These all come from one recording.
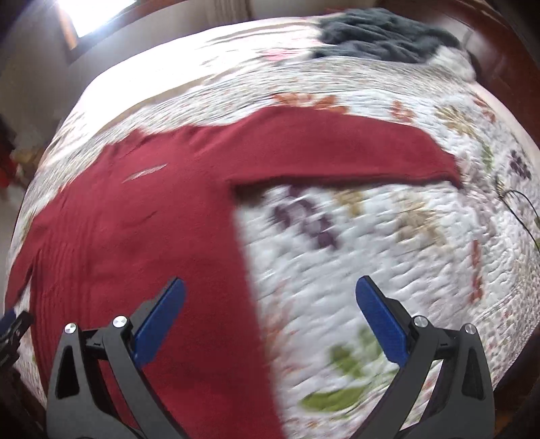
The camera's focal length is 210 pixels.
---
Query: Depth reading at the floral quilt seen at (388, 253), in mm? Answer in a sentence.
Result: The floral quilt seen at (388, 253) appears at a camera distance of 208 mm.
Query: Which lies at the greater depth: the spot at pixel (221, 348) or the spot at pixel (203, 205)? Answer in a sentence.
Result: In this photo, of the spot at pixel (221, 348) and the spot at pixel (203, 205), the more distant one is the spot at pixel (203, 205).
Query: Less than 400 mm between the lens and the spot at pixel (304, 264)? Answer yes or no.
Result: Yes
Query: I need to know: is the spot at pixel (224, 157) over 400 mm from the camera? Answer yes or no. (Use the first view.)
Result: No
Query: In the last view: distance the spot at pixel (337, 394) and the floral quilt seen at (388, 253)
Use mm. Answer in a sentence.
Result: Going straight from the spot at pixel (337, 394) to the floral quilt seen at (388, 253) covers 161 mm.
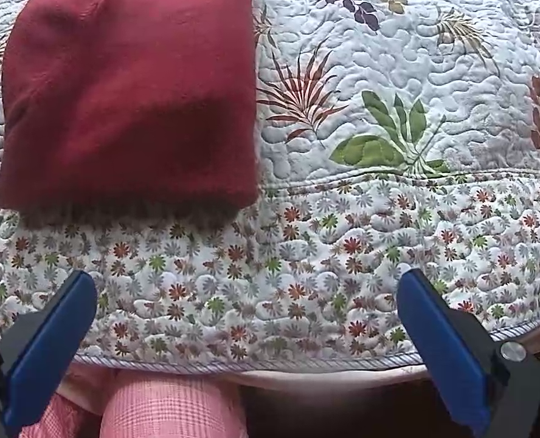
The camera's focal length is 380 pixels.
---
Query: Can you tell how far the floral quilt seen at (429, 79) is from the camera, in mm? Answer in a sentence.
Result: The camera sees the floral quilt seen at (429, 79) at a depth of 370 mm.
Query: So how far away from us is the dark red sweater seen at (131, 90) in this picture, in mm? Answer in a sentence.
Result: The photo places the dark red sweater seen at (131, 90) at a depth of 289 mm.
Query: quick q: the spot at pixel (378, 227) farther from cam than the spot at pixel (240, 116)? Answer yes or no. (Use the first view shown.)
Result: No
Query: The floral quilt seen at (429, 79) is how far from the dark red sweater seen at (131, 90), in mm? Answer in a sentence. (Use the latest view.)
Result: The segment joining the dark red sweater seen at (131, 90) and the floral quilt seen at (429, 79) has a length of 312 mm.
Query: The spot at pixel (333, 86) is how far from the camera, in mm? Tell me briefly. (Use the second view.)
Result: The spot at pixel (333, 86) sits 343 mm from the camera.
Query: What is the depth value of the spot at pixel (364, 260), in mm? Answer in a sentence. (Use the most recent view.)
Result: The distance between the lens and the spot at pixel (364, 260) is 295 mm.
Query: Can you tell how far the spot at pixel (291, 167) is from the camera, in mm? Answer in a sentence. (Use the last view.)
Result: Along the camera's viewing axis, the spot at pixel (291, 167) is 339 mm out.
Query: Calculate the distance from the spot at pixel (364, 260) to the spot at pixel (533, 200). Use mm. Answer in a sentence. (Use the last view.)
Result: In the real scene, the spot at pixel (364, 260) and the spot at pixel (533, 200) are separated by 210 mm, point to point.
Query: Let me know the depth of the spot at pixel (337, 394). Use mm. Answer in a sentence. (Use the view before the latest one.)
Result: In camera coordinates, the spot at pixel (337, 394) has a depth of 139 mm.
